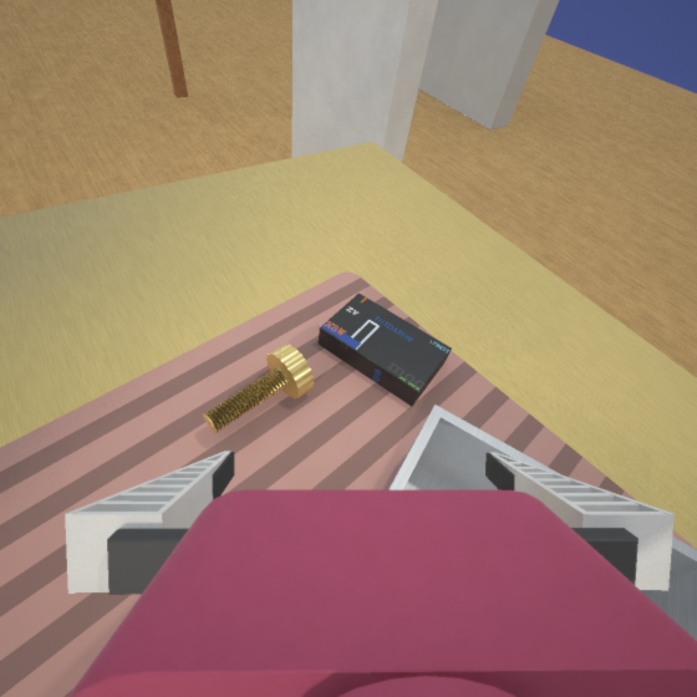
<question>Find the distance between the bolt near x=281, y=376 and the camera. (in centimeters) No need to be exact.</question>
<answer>It's about 27 cm away.</answer>
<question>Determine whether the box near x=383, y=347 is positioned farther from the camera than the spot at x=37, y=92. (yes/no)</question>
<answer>No.</answer>
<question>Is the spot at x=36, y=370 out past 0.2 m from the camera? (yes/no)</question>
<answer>Yes.</answer>
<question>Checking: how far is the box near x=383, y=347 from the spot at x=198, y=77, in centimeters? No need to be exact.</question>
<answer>Looks like 262 cm.</answer>
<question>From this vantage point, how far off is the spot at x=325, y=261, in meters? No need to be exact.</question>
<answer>Close to 0.40 m.</answer>
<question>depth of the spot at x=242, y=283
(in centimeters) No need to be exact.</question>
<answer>36 cm or so.</answer>
